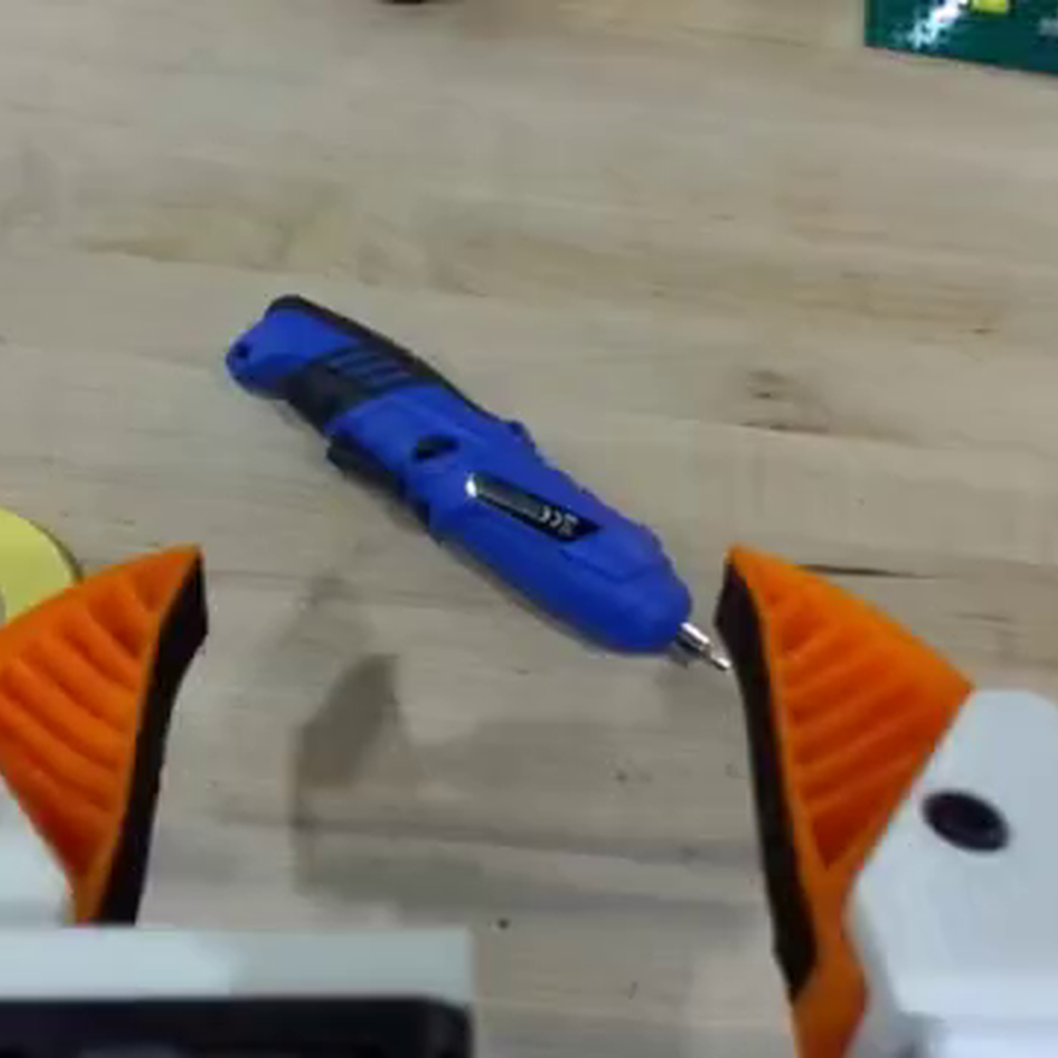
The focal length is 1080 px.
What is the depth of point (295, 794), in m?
0.41
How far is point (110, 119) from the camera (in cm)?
47.7
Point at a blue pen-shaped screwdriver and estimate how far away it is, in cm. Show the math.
Position in the image: (462, 509)
Edge pixels: (259, 321), (713, 655)
Span in the image = √((713 - 259)² + (655 - 321)²) = 564 px
Physical span ≈ 22.5 cm
Distance from the camera = focal length · physical span / span in the image = 1080 · 22.5 / 564 = 43.1 cm
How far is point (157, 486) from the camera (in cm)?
44.0
